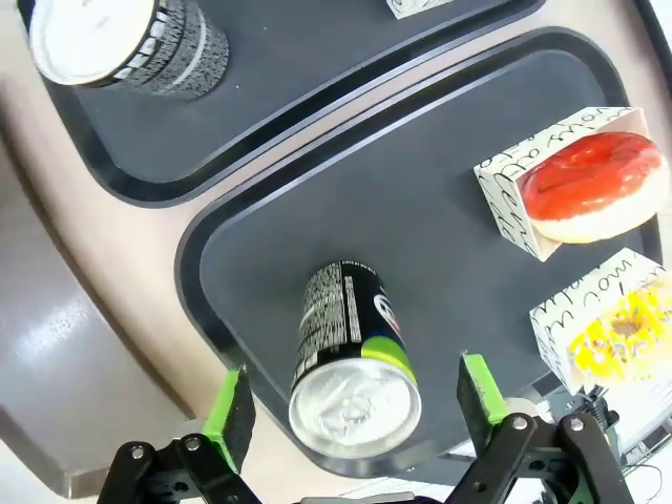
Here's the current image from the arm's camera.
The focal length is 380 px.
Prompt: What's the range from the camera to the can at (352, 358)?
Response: approximately 13.5 centimetres

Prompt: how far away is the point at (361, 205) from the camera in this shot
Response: approximately 23.1 centimetres

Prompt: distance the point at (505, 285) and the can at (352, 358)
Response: approximately 16.6 centimetres

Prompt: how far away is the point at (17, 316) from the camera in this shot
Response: approximately 24.6 centimetres

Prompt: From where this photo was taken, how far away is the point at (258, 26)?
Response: approximately 19.2 centimetres

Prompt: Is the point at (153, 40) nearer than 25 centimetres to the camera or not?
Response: yes

